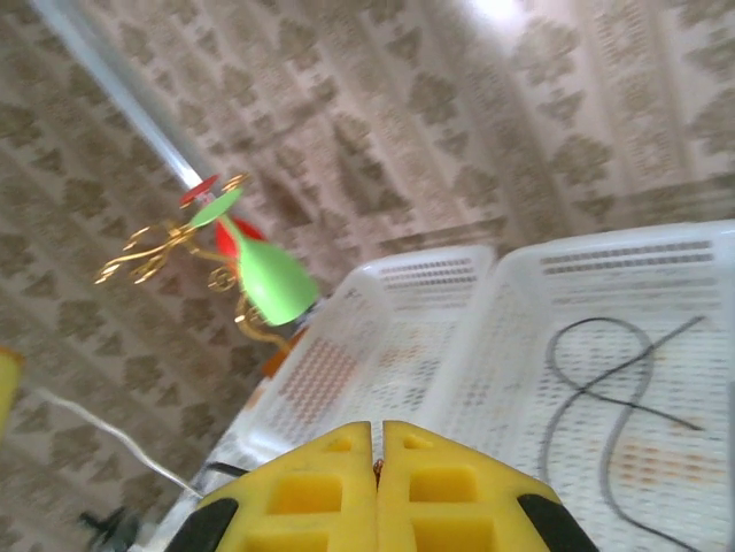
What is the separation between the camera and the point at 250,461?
26.78 inches

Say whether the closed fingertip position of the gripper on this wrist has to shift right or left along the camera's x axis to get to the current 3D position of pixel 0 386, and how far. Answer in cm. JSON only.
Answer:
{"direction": "left", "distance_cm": 16.4}

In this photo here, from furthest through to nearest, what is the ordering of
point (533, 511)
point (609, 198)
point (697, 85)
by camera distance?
point (609, 198)
point (697, 85)
point (533, 511)

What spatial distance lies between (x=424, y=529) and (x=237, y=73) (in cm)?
72.6

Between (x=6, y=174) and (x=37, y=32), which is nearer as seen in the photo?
(x=6, y=174)

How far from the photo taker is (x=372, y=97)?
0.60 m

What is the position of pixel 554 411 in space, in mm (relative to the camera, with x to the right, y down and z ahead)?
(195, 144, 475)

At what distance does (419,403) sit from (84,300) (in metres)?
0.55

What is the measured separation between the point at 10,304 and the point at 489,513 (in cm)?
78.6

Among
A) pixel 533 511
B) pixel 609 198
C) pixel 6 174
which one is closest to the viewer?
pixel 533 511

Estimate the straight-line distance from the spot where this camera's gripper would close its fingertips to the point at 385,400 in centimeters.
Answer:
54.7

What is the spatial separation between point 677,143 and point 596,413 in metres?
0.30

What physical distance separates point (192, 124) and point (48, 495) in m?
0.62

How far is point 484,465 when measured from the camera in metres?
0.07

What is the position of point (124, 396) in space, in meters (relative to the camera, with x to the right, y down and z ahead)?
(-0.408, 0.199, 0.736)

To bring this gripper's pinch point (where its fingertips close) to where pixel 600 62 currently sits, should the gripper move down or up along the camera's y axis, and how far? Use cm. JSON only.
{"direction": "up", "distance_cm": 25.2}

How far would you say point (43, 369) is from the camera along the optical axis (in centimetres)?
65.8

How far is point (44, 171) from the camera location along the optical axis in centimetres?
68.4

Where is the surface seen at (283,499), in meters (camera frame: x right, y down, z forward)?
(-0.014, 0.035, 0.069)

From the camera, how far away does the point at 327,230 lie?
82.9cm

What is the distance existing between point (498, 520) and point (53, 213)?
82.0 centimetres

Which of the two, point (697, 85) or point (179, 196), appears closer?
point (697, 85)

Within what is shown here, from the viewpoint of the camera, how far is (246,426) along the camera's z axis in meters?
0.57

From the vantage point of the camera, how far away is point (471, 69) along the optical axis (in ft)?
1.69

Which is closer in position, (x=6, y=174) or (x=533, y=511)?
(x=533, y=511)

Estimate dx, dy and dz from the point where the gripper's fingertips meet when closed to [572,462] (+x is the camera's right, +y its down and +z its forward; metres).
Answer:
(0.191, 0.143, 0.331)

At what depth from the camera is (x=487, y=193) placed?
618 mm
